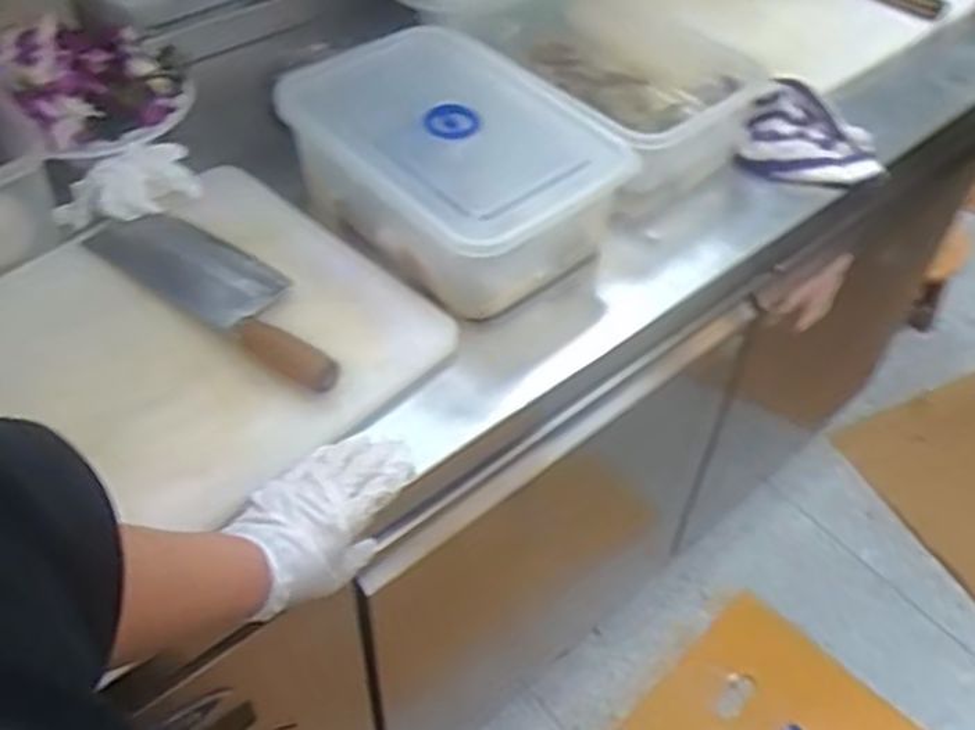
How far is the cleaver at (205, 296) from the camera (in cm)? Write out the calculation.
Edges: (106, 223), (340, 376)
True size: about 24.8 cm
Size in the image = sqrt((340 - 106)^2 + (376 - 223)^2) = 280 px
Focal length: about 930 px
Distance = focal length * true size / size in the image = 930 * 24.8 / 280 = 82.4 cm
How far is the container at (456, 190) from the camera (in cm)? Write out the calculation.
Edges: (294, 70), (576, 265)
True size: about 33.5 cm
Size in the image = sqrt((576 - 294)^2 + (265 - 70)^2) = 343 px
Distance = focal length * true size / size in the image = 930 * 33.5 / 343 = 90.8 cm
